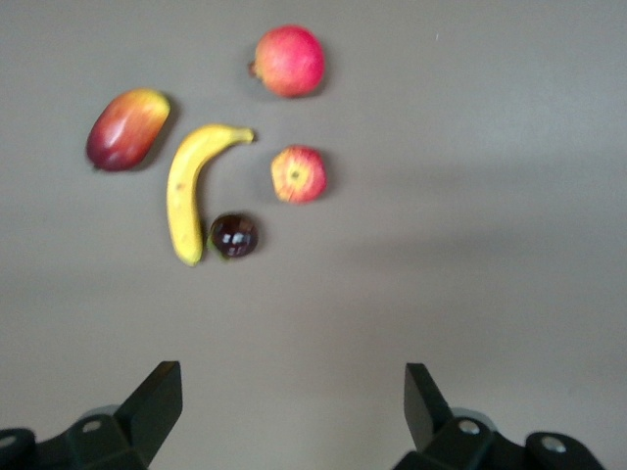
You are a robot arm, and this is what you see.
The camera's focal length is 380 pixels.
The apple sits 12 inches from the gripper's fingertips.
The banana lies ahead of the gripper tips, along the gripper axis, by 13 inches.
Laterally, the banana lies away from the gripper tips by 6 inches left.
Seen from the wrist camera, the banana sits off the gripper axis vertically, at 4 inches up.
